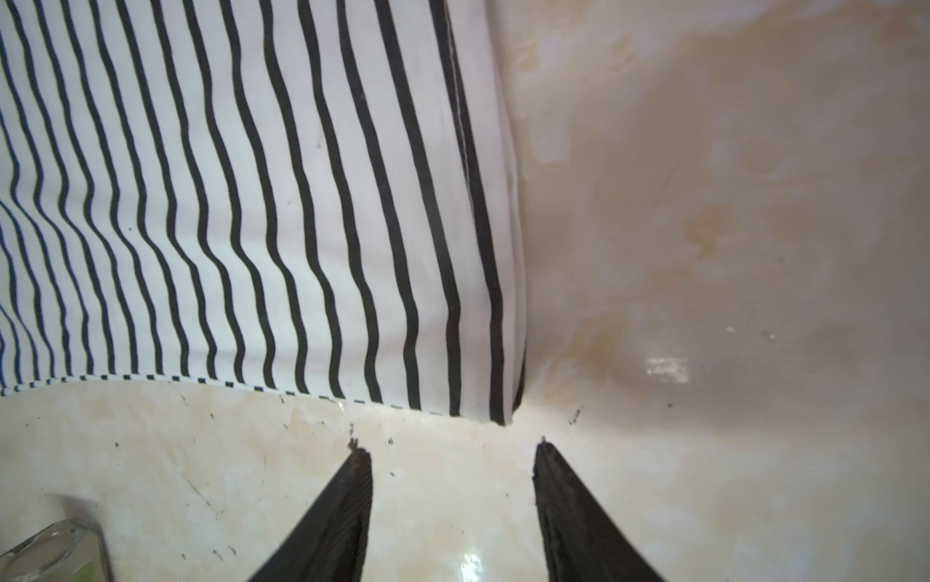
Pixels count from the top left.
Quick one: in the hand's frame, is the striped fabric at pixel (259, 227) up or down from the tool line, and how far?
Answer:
41 mm up
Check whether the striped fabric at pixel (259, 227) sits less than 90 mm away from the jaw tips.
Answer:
nope
